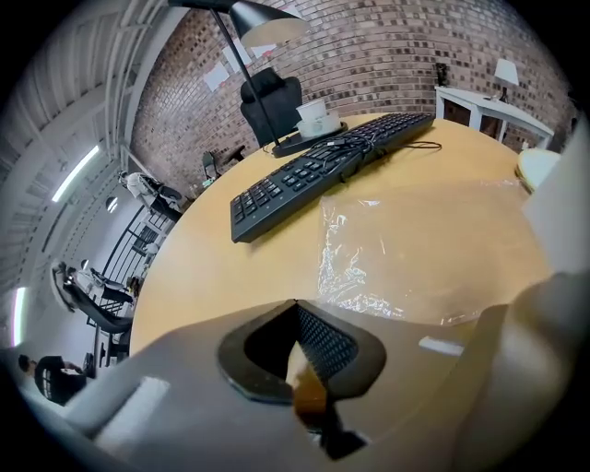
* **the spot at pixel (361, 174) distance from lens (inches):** 7.2
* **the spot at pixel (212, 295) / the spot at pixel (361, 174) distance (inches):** 10.7
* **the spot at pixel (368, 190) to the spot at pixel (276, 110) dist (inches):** 44.6
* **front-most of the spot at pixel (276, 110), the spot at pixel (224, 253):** spot at pixel (224, 253)
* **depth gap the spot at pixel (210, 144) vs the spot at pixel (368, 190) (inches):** 60.2
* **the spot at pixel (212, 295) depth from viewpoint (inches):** 6.6
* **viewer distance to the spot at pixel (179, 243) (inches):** 12.8
